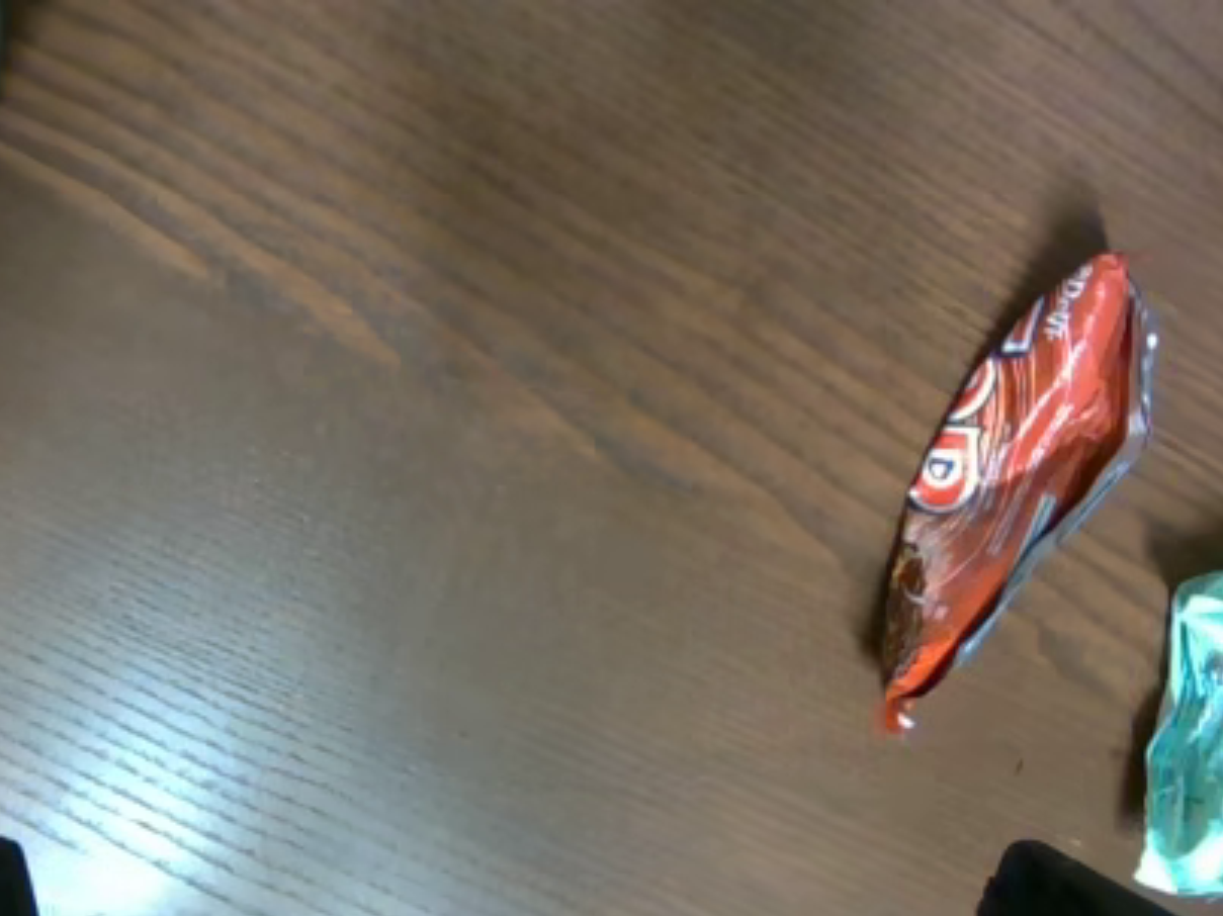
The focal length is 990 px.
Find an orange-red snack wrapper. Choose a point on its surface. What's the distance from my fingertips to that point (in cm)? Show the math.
Where the fingertips would meet: at (495, 897), depth ≈ 9.5 cm
Orange-red snack wrapper: at (1039, 441), depth ≈ 31.4 cm
Ahead = object depth - fingertip depth = 31.4 - 9.5 = 21.9 cm
Right of the fingertips ≈ 17.2 cm
Down from the fingertips ≈ -6.8 cm
Total distance = √(ahead² + right² + down²) = √(21.9² + 17.2² + (-6.8)²) = 28.7 cm
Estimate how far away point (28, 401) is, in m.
0.299
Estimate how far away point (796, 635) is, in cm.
33.5
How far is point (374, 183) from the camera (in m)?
0.305
